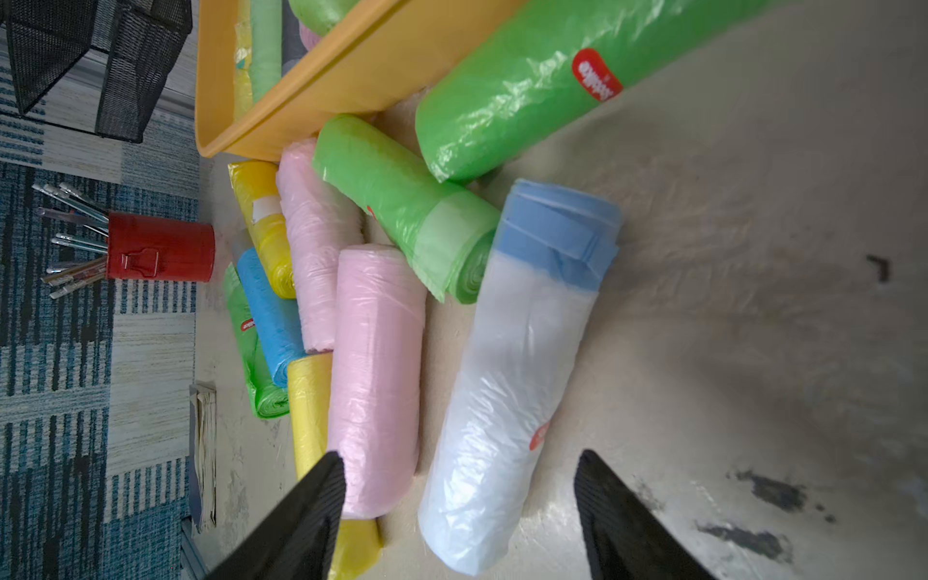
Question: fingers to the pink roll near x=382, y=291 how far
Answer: 100 millimetres

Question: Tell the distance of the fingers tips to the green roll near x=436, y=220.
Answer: 97 millimetres

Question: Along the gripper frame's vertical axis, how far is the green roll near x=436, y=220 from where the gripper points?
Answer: Up 47 millimetres

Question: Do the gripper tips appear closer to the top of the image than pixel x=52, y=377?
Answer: No

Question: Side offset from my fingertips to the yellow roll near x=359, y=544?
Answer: Left 65 millimetres

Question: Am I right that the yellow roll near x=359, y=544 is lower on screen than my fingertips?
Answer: Yes

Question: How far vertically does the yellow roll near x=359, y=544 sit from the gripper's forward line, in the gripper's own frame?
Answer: Down 147 millimetres

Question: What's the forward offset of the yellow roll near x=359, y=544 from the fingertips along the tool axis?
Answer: 57 millimetres

